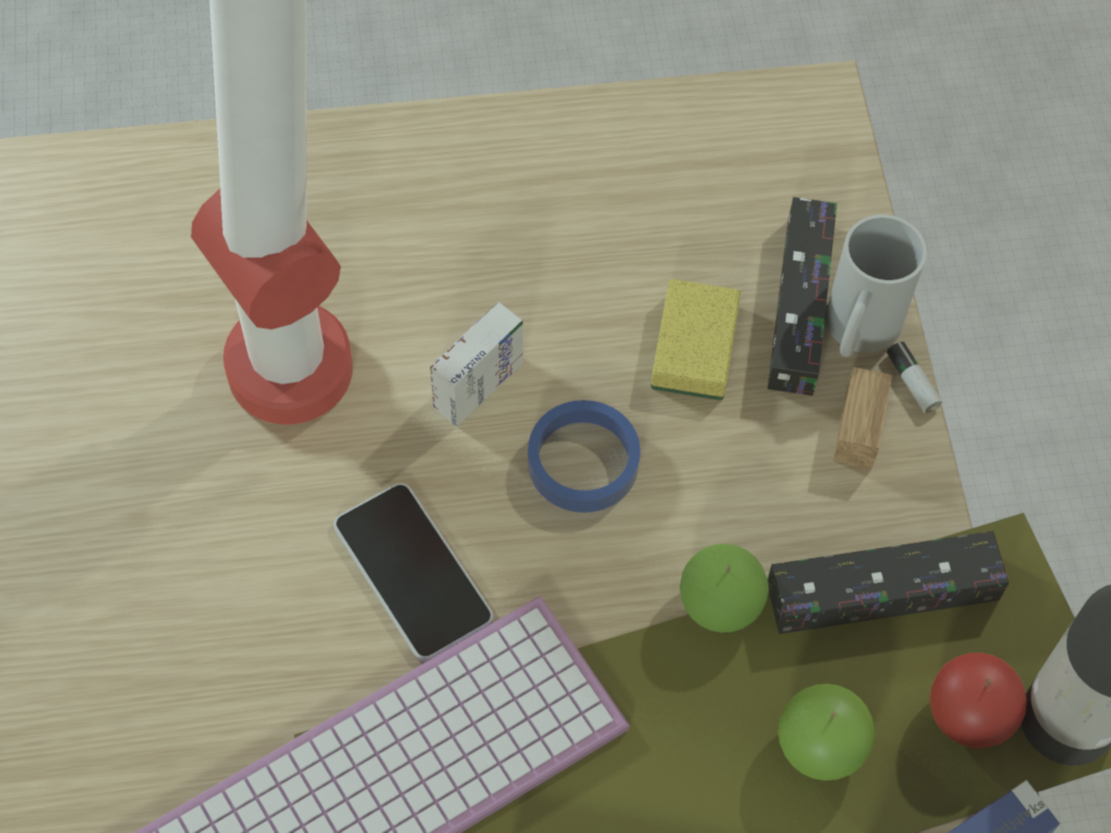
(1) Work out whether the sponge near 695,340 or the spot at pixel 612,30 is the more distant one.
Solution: The spot at pixel 612,30
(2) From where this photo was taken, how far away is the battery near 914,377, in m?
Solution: About 1.7 m
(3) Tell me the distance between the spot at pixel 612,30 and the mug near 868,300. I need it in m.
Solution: About 1.3 m
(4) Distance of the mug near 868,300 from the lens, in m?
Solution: About 1.6 m
